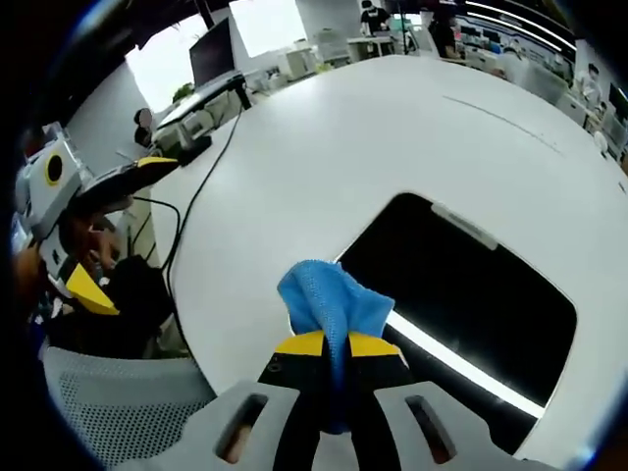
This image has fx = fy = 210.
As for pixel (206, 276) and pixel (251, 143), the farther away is pixel (251, 143).
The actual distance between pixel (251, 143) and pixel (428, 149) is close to 29 centimetres.
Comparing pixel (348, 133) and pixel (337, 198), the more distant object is pixel (348, 133).
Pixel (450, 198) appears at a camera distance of 17 centimetres.
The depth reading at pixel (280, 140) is 30 centimetres.
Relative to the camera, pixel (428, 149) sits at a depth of 22 centimetres.
